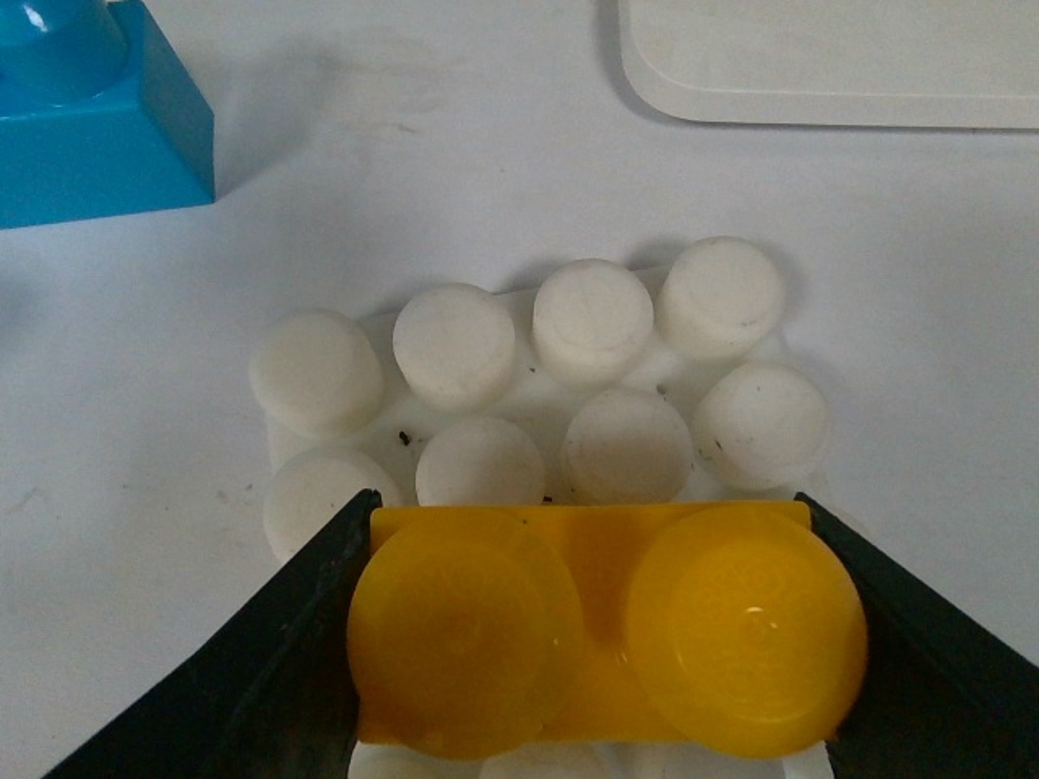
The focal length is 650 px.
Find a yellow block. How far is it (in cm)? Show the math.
Location: (705, 624)
Edge pixels: (348, 633), (864, 627)
Size in the image = sqrt((864 - 348)^2 + (633 - 627)^2) = 516 px
Real size ≈ 5.7 cm
Distance from the camera = focal length * real size / size in the image = 650 * 5.7 / 516 = 7.2 cm
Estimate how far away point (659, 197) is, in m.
0.18
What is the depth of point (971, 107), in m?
0.17
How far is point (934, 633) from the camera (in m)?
0.07
